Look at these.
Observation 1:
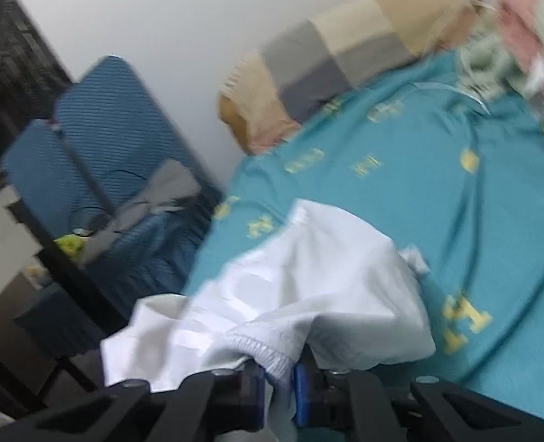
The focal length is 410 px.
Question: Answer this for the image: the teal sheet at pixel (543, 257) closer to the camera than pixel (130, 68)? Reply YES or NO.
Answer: YES.

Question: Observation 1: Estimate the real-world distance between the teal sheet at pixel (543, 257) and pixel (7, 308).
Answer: Around 160.7 centimetres.

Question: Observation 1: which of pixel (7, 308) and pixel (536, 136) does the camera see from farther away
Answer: Pixel (7, 308).

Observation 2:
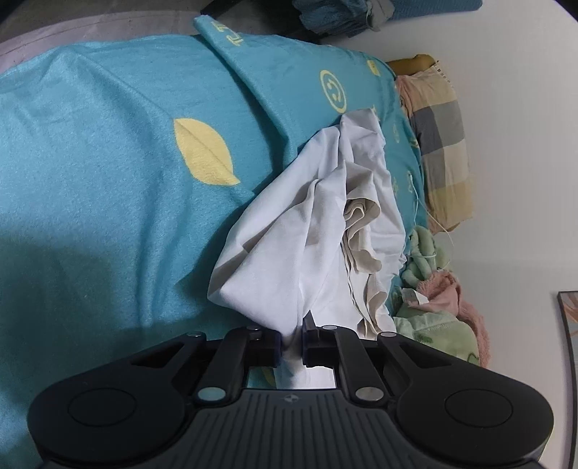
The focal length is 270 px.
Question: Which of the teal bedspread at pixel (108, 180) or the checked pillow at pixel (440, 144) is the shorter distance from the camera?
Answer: The teal bedspread.

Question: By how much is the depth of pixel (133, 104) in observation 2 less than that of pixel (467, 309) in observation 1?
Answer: 14.0 centimetres.

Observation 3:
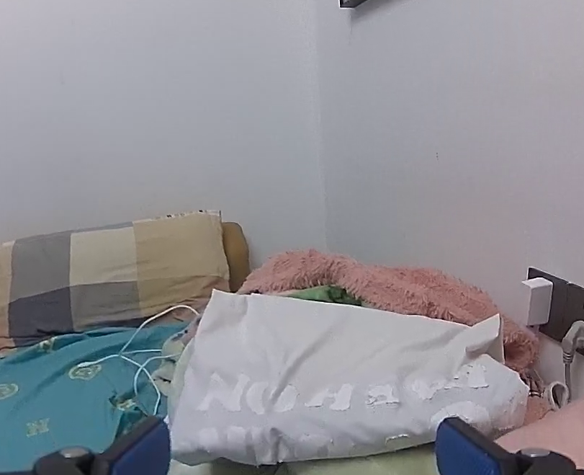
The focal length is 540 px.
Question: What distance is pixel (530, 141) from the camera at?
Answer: Around 64.8 centimetres.

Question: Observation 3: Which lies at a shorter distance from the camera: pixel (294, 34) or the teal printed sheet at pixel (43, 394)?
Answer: The teal printed sheet at pixel (43, 394).

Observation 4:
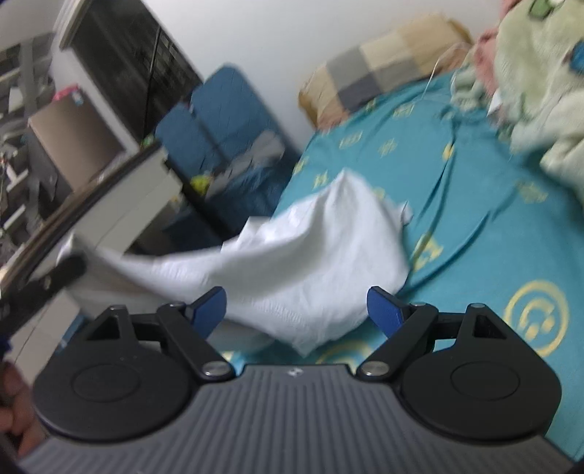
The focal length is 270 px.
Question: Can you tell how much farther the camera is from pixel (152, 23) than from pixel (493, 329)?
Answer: Around 101.4 centimetres.

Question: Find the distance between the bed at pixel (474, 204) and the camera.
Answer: Around 29.6 centimetres.

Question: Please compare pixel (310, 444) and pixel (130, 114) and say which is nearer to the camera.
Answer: Pixel (310, 444).

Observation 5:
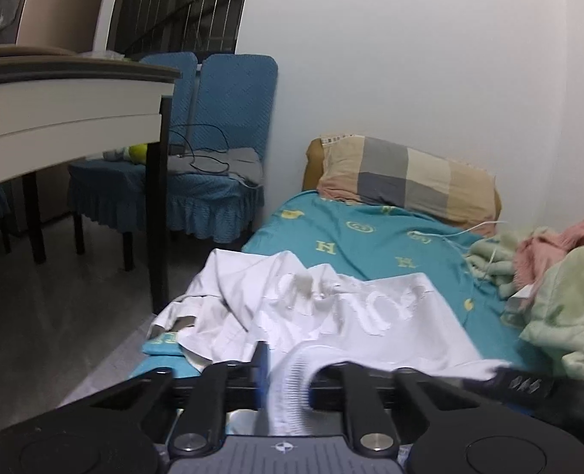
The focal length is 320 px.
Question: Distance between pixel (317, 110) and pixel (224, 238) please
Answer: Around 66.3 centimetres.

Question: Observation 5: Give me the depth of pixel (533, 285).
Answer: Around 51.1 centimetres.

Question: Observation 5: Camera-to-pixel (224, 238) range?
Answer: Around 115.8 centimetres.

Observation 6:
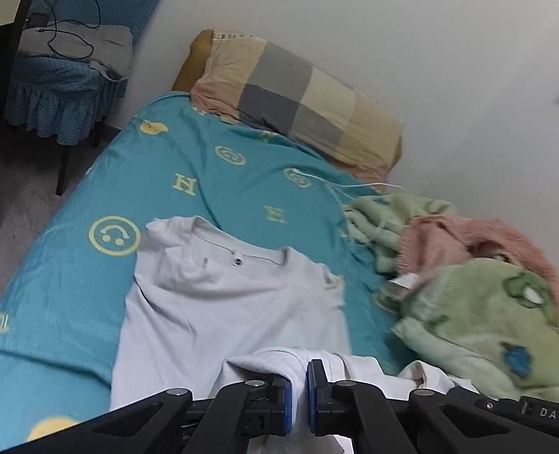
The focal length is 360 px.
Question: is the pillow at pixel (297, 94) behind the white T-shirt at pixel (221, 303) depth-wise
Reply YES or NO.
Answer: YES.

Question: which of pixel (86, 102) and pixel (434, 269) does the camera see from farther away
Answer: Pixel (86, 102).

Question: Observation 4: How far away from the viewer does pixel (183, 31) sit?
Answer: Around 108.5 centimetres.

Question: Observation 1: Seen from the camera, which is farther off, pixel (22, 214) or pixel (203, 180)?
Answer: Pixel (203, 180).

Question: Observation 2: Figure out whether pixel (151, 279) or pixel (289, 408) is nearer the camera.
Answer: Pixel (289, 408).

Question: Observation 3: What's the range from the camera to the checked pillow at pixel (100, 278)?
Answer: Around 120.7 centimetres.

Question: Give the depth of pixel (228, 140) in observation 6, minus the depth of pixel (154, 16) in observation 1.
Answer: -30.4 centimetres.

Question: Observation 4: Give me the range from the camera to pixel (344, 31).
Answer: Around 93.1 centimetres.

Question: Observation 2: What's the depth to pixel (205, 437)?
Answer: Around 4.4 centimetres.

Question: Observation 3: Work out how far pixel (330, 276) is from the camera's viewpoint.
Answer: Around 62.5 centimetres.

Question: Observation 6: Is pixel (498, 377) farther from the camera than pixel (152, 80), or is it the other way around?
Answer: Pixel (152, 80).

